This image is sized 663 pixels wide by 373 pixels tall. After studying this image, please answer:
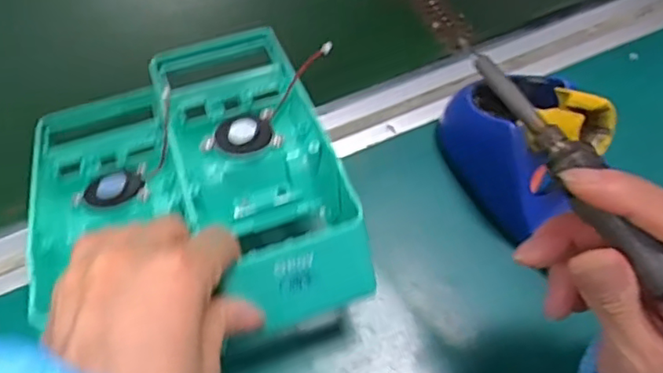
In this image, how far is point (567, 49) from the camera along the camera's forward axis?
0.461m

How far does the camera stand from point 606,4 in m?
0.491

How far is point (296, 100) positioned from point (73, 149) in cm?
13.9

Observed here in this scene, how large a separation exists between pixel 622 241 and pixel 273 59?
0.748ft

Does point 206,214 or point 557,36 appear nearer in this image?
point 206,214

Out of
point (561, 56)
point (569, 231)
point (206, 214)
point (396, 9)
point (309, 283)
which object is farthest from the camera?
point (396, 9)

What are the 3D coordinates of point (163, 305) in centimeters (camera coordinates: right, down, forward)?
(-6.0, 4.3, 21.5)

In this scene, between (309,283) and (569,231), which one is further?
(309,283)

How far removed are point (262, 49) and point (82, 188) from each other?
136 millimetres

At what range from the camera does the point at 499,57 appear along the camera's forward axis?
47.1 centimetres

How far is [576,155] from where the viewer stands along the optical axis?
23.4cm

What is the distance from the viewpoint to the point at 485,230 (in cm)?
40.2

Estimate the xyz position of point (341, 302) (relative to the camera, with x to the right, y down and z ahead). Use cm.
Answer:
(0.5, 5.6, 29.3)

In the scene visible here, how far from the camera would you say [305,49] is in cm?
64.6

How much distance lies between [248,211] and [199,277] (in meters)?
0.117

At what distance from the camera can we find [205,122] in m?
0.351

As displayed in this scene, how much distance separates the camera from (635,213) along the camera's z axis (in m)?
0.210

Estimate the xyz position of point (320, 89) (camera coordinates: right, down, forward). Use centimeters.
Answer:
(-1.2, -10.5, 64.8)

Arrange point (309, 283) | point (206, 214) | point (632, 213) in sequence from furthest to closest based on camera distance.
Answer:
point (206, 214), point (309, 283), point (632, 213)

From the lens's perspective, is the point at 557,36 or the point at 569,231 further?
the point at 557,36

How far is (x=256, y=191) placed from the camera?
0.344 meters

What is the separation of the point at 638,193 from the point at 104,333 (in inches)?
7.50

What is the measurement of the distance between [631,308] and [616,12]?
341 mm
